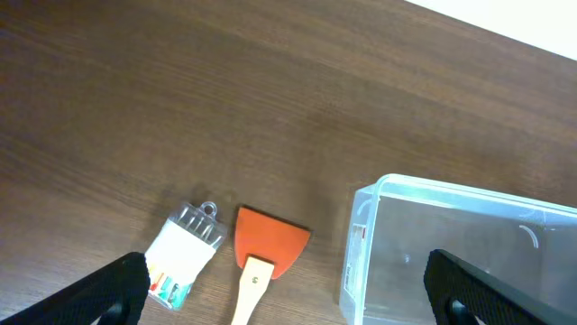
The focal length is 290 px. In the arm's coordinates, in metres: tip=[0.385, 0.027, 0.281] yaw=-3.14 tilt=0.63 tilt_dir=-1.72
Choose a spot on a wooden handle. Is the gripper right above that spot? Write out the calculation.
Wooden handle: at (255, 278)
Going straight down, the gripper lands at: (263, 226)
Offset right in the picture ~ -0.007 m
Offset up in the picture ~ -0.061 m
Picture right, in the arm's axes = (cos(yaw), sin(yaw)) = (cos(-3.14), sin(-3.14)) = (-1.000, -0.002)
Picture up, in the arm's axes = (-sin(yaw), cos(yaw)) = (0.002, -1.000)
Move = offset right * picture right + offset up * picture up = -0.007 * (-1.000, -0.002) + (-0.061) * (0.002, -1.000) = (0.007, 0.061) m
Goal = tip + move = (0.385, 0.027) + (0.007, 0.061) = (0.392, 0.088) m
Distance to move = sqrt(0.007**2 + 0.061**2) = 0.061 m
Lined up (within 0.02 m)? 0.061 >= 0.02, so no
